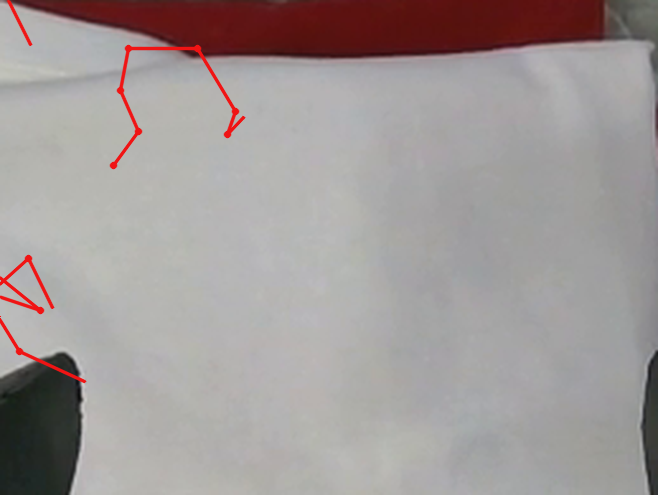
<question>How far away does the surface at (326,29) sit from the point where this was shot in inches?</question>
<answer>13.9 inches</answer>
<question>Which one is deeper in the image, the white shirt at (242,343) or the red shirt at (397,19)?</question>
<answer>The red shirt</answer>
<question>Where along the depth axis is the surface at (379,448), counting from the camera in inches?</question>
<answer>10.9 inches</answer>
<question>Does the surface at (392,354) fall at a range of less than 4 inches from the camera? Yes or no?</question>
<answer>No</answer>
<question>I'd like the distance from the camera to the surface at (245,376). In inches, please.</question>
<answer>11.3 inches</answer>
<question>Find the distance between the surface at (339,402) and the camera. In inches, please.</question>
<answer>11.0 inches</answer>
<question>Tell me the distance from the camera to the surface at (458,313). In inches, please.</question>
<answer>11.1 inches</answer>
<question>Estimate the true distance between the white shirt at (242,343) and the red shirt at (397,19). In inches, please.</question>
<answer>5.3 inches</answer>
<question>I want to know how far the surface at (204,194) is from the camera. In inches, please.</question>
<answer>12.0 inches</answer>
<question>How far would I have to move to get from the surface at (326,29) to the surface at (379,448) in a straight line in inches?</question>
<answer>6.1 inches</answer>
